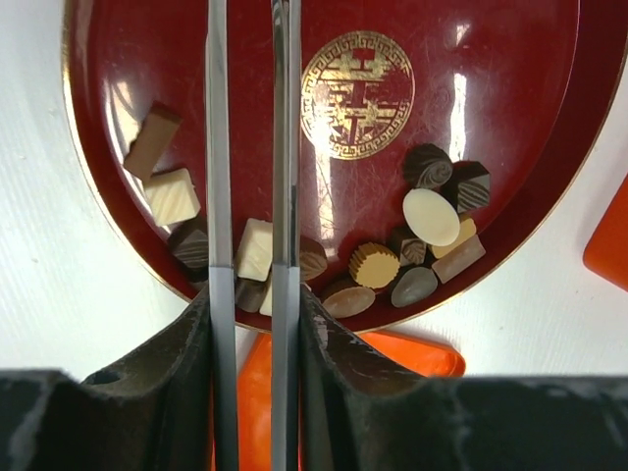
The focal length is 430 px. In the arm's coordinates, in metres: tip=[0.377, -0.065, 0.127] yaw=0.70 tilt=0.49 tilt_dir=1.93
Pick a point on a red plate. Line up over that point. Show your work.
Red plate: at (485, 76)
Going straight down, the gripper lands at: (256, 289)
Error right in the picture: about 0.157 m
Error up in the picture: about 0.062 m
Picture right, in the arm's axes = (cos(yaw), sin(yaw)) = (cos(0.70), sin(0.70)) = (0.765, 0.644)
Picture up, in the arm's axes = (-sin(yaw), cos(yaw)) = (-0.644, 0.765)
Move = error right * picture right + error up * picture up = 0.157 * (0.765, 0.644) + 0.062 * (-0.644, 0.765) = (0.080, 0.149) m
Target = tip + move = (0.377, -0.065) + (0.080, 0.149) = (0.457, 0.084) m
Length of the move = sqrt(0.080^2 + 0.149^2) = 0.169 m
Lined up already (within 0.02 m)? 0.169 >= 0.02, so no
